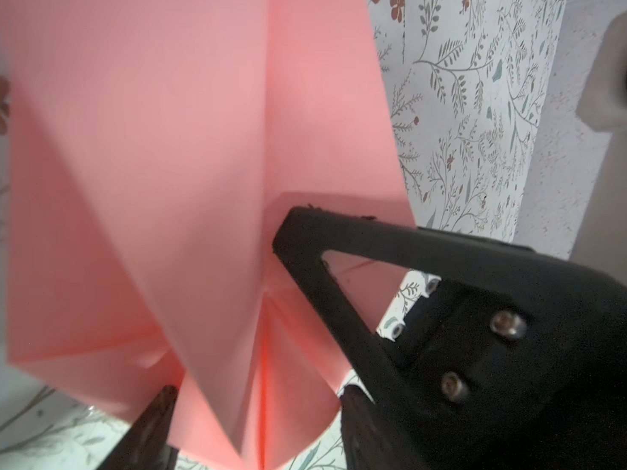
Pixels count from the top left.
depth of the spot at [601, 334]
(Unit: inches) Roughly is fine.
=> Around 3 in.
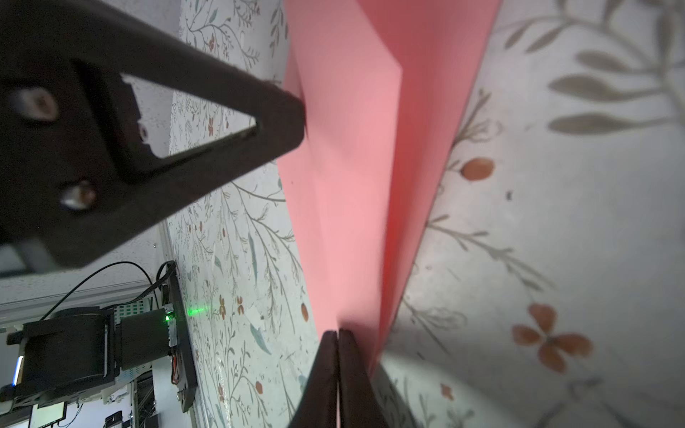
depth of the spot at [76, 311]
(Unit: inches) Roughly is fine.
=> Around 11 in.
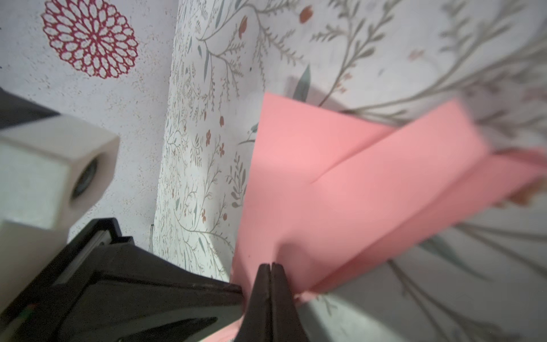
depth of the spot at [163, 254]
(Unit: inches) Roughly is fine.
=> Around 16 in.
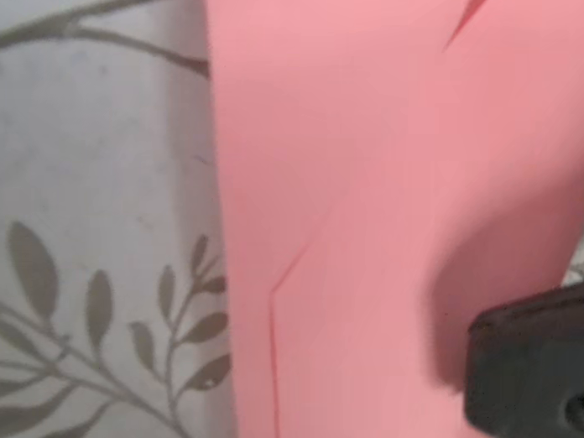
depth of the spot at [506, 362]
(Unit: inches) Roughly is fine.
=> Around 3 in.
